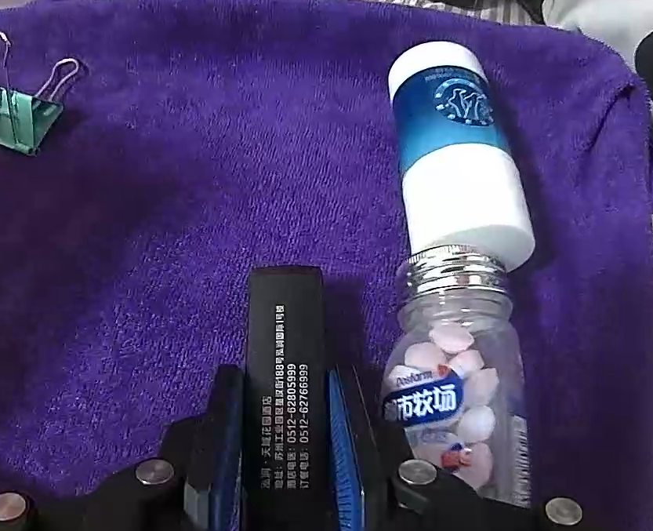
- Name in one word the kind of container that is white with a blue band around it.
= Bottle
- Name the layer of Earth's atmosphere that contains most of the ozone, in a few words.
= The stratosphere
- How far from pixel (494, 74) is the slim black box at (284, 351) (cm)? Digits only.
= 12.6
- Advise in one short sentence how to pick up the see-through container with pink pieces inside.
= Grip it gently around the middle and keep it upright so the pieces don't spill if the lid is loose.
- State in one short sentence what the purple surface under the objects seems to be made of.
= It seems to be made of soft, fuzzy fabric, like a towel.
- Find the distance between the slim black box at (284, 351) and the camera. Measure in cm. Digits only.
= 12.2
